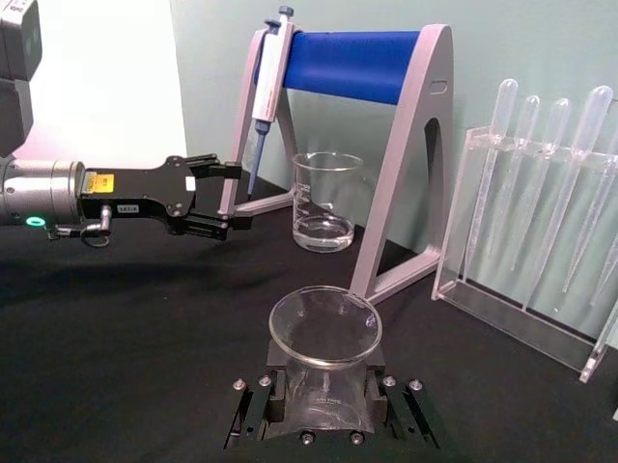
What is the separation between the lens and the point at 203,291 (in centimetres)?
42.0

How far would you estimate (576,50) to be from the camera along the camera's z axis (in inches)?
12.94

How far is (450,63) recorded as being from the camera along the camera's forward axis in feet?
1.145

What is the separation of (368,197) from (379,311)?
22.0cm

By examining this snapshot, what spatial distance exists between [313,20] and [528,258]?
0.441m

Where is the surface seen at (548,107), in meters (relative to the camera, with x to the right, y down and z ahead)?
(0.199, -0.102, 0.309)

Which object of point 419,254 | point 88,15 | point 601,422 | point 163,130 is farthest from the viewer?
point 163,130

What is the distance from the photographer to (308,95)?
0.614 m

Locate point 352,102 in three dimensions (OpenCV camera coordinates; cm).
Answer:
(6.7, -18.6, 54.7)

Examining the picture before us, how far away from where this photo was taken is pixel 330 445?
0.099 meters

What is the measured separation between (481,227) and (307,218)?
21.1cm

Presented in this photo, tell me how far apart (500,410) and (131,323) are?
0.334 meters

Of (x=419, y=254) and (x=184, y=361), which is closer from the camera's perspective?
(x=184, y=361)

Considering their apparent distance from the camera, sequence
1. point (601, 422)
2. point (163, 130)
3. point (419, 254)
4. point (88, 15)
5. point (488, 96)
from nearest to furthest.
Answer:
1. point (601, 422)
2. point (488, 96)
3. point (419, 254)
4. point (88, 15)
5. point (163, 130)

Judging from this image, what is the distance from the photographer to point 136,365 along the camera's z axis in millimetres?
321

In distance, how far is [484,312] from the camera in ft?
1.301

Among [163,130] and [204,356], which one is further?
[163,130]

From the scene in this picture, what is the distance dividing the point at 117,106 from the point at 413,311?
862 mm

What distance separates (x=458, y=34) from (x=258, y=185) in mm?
445

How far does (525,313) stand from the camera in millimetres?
387

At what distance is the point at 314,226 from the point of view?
0.507 metres

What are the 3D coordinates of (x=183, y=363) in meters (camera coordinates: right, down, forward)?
(-0.105, 0.113, 0.325)

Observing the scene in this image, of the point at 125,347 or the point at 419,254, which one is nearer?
the point at 125,347
